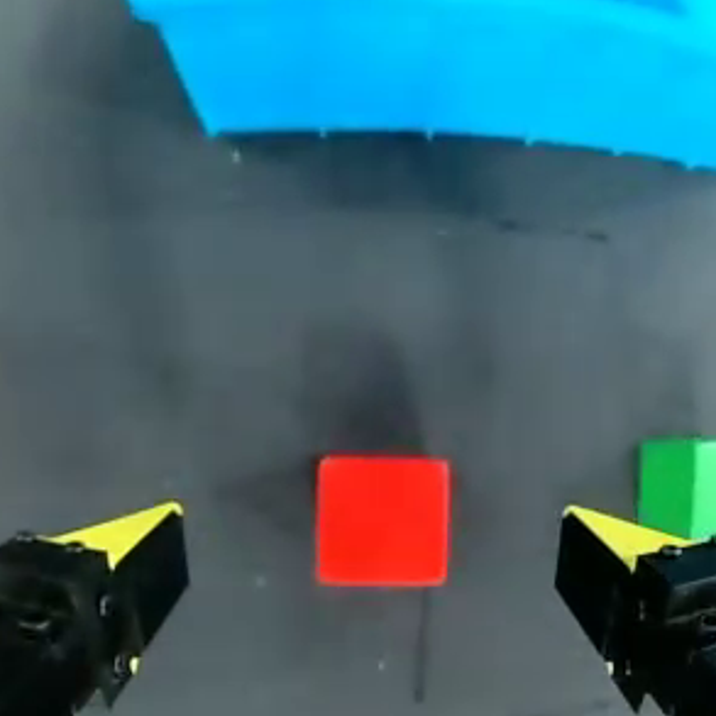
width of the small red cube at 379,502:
2.9 centimetres
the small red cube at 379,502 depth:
11.1 centimetres
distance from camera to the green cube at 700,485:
11.7 centimetres
